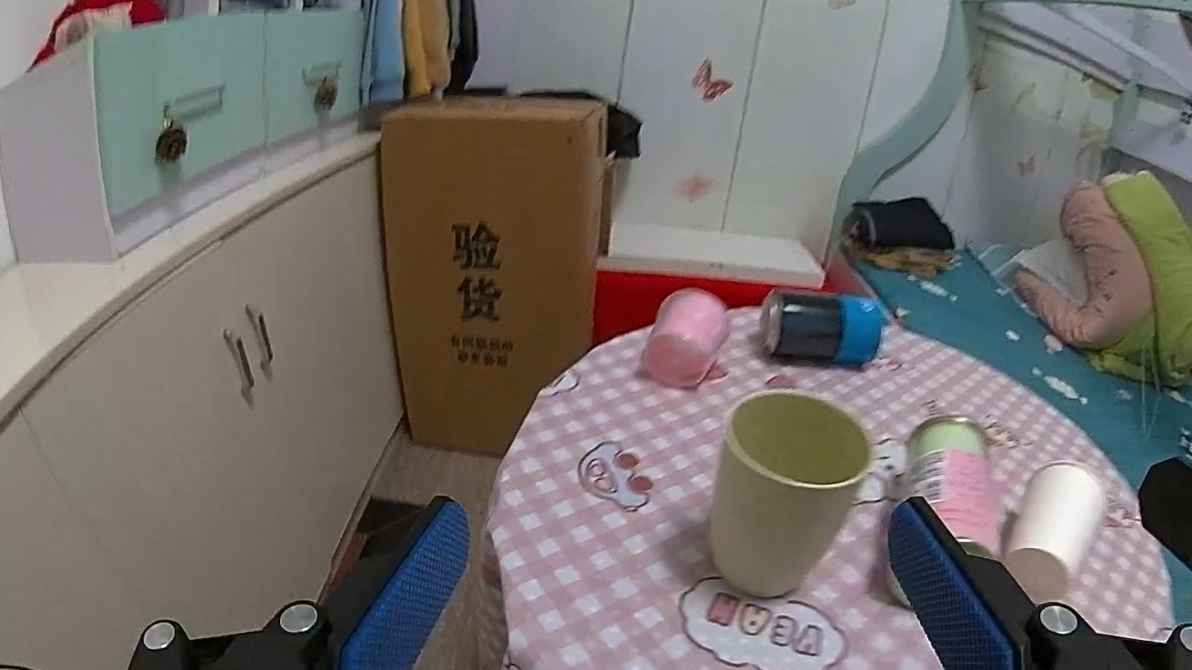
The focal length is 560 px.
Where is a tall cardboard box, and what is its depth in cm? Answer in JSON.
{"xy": [487, 272], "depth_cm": 109.7}
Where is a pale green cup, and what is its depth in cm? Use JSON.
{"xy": [789, 490], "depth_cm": 24.4}
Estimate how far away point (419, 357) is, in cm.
119.8
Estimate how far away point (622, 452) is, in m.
0.40
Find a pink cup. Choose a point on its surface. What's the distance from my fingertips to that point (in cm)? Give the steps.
Where the fingertips would meet: at (677, 493), depth ≈ 13.1 cm
Pink cup: at (685, 337), depth ≈ 45.5 cm
Ahead = object depth − fingertip depth = 45.5 − 13.1 = 32.4 cm
Right of the fingertips ≈ 0.6 cm
Down from the fingertips ≈ -4.3 cm
Straight-line distance = √(ahead² + right² + down²) = √(32.4² + 0.6² + (-4.3)²) = 32.7 cm
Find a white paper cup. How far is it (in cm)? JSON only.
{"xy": [1051, 522], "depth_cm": 29.2}
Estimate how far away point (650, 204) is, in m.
1.77
